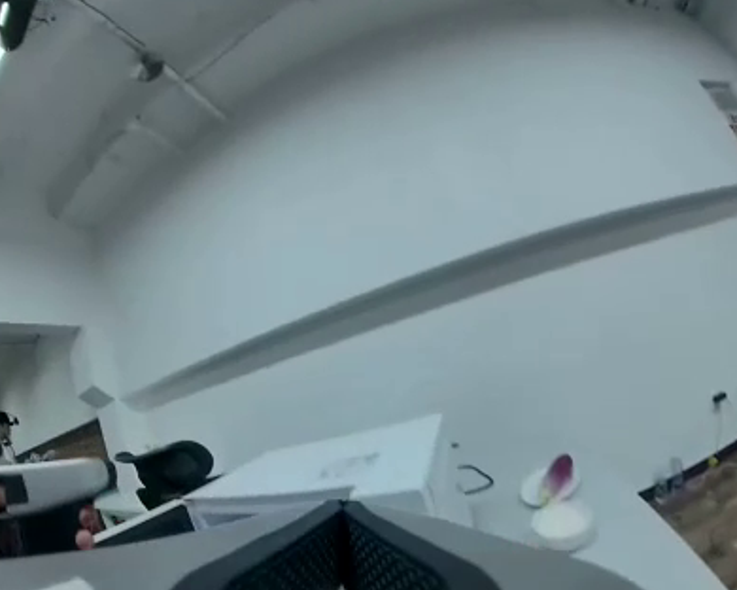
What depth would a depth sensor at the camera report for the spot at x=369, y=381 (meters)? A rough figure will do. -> Close to 1.4 metres.
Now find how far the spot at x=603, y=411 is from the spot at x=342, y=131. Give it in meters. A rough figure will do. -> Roughly 2.0 metres.
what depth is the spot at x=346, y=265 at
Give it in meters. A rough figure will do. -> Roughly 1.4 metres.
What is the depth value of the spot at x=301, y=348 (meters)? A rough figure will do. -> That's 1.5 metres.
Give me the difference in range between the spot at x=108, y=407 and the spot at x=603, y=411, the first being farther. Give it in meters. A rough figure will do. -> 0.6 metres.
